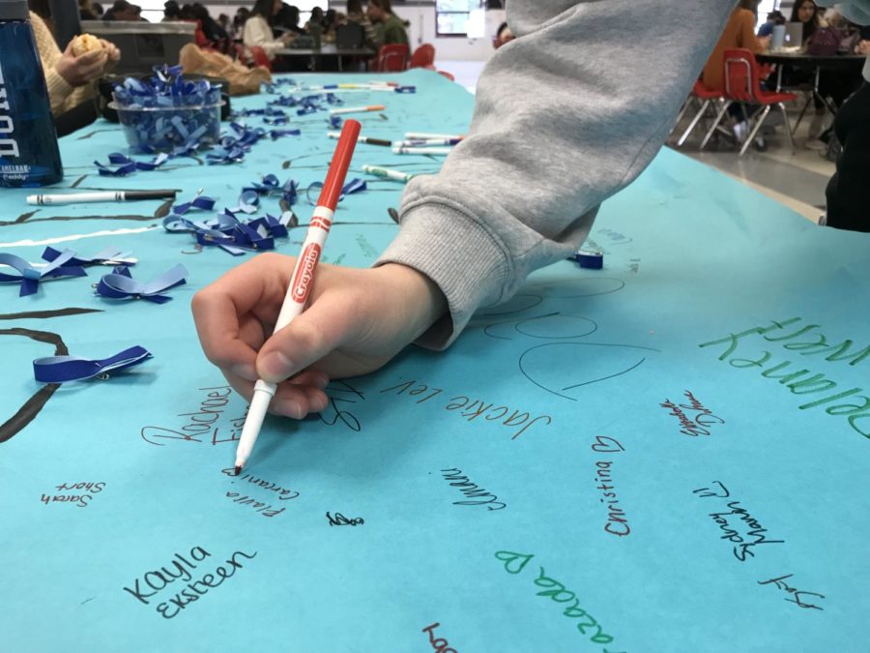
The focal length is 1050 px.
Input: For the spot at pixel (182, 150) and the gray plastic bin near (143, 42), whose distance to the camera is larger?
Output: The gray plastic bin near (143, 42) is further away.
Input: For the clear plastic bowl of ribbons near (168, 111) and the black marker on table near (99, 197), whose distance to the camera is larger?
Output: The clear plastic bowl of ribbons is further away.
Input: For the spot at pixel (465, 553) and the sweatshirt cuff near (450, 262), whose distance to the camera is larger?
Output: The sweatshirt cuff near (450, 262) is further away.
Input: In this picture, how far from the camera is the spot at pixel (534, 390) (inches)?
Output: 23.5 in from the camera.
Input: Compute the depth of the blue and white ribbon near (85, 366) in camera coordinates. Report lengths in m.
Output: Depth: 0.604 m.
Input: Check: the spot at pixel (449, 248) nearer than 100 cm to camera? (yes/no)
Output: yes
